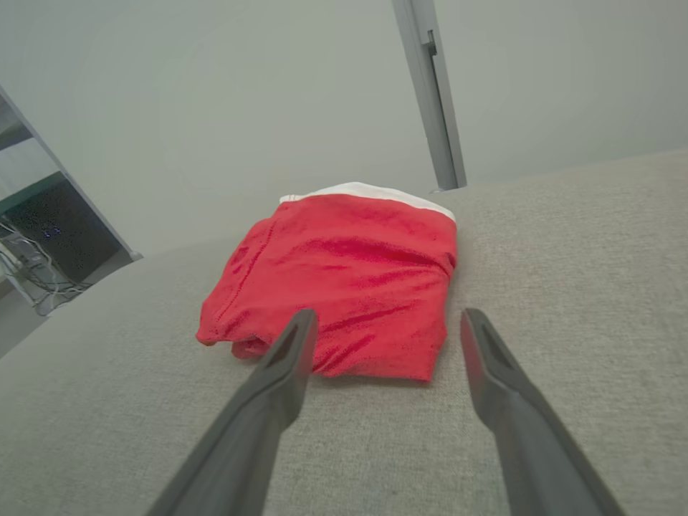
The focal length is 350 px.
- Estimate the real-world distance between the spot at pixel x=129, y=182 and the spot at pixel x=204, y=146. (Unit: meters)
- About 0.293 m, straight-line.
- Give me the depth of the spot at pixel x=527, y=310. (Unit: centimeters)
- The spot at pixel x=527, y=310 sits about 19.2 cm away.
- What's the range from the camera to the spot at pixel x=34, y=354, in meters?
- That's 0.432 m.
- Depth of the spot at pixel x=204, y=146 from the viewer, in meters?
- Somewhere near 0.856 m.
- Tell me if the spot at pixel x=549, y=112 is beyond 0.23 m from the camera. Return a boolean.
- True
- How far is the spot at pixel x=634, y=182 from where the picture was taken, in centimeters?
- 27.2 cm.
